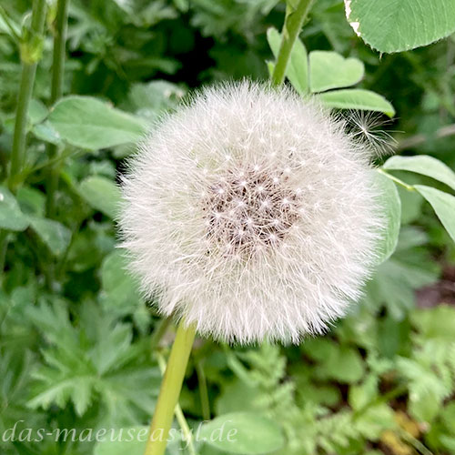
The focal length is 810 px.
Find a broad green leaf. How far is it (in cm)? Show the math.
Position in the image: (94, 123)
Edge pixels: (49, 115), (144, 132)
Size in the image = √((144 - 49)² + (132 - 115)²) = 97 px
Real size ≈ 2.2 cm
Distance = focal length × real size / size in the image = 810 × 2.2 / 97 = 18.4 cm
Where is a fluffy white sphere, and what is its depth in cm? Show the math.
Position in the image: (251, 215)
Edge pixels: (160, 122), (344, 311)
Size in the image = √((344 - 160)² + (311 - 122)²) = 264 px
Real size ≈ 5.0 cm
Distance = focal length × real size / size in the image = 810 × 5.0 / 264 = 15.3 cm
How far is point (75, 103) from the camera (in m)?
0.188
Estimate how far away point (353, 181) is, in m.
0.154
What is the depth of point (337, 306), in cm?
15.2
